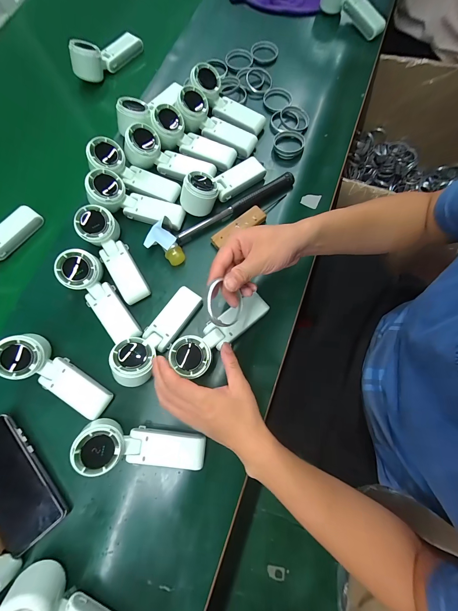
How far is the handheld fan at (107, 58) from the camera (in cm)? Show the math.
Edges: (70, 57), (143, 48)
Real span parallel to the image plane ≈ 15.8 cm
Span in pixels = √((143 − 70)² + (57 − 48)²) = 74 px
Focal length ≈ 250 px
Distance from the camera = focal length × real span / span in pixels = 250 × 15.8 / 74 = 53.4 cm
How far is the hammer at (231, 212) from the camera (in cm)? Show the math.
Edges: (165, 257), (289, 172)
Real span parallel to the image plane ≈ 26.4 cm
Span in pixels = √((289 − 165)² + (257 − 172)²) = 150 px
Distance from the camera = focal length × real span / span in pixels = 250 × 26.4 / 150 = 44.0 cm
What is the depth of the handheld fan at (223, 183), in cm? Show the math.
Edges: (181, 206), (255, 158)
Real span parallel to the image plane ≈ 15.7 cm
Span in pixels = √((255 − 181)² + (206 − 158)²) = 88 px
Distance from the camera = focal length × real span / span in pixels = 250 × 15.7 / 88 = 44.6 cm
